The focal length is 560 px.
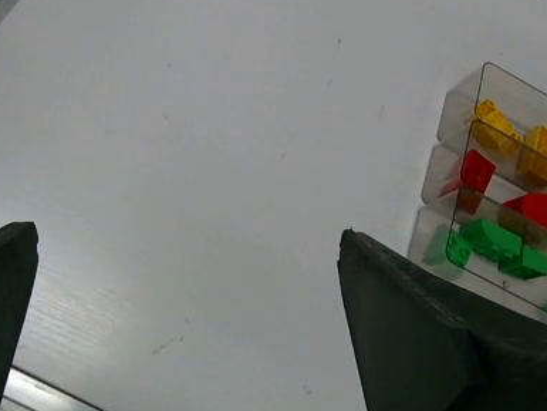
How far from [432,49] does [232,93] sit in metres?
0.263

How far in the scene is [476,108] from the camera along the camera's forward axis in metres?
0.627

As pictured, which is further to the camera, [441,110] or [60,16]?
[441,110]

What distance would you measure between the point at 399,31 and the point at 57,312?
0.479 meters

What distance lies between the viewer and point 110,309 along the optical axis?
441mm

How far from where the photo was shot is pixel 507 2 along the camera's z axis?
740 mm

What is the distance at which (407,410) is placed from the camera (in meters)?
0.105

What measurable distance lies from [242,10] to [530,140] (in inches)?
13.79

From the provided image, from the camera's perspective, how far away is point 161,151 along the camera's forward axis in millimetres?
496

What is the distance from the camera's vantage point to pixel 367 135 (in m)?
0.588

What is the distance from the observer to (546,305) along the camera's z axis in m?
0.605

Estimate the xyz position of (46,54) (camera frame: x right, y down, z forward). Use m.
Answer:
(-0.207, -0.137, 0.481)

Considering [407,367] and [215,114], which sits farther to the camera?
[215,114]

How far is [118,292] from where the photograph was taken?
447mm

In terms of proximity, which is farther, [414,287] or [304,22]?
[304,22]

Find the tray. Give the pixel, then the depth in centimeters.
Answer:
[446, 124], 62.2 centimeters

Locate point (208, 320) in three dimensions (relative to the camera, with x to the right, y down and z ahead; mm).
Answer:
(-56, 96, 469)

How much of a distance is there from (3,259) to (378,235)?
46.5 centimetres
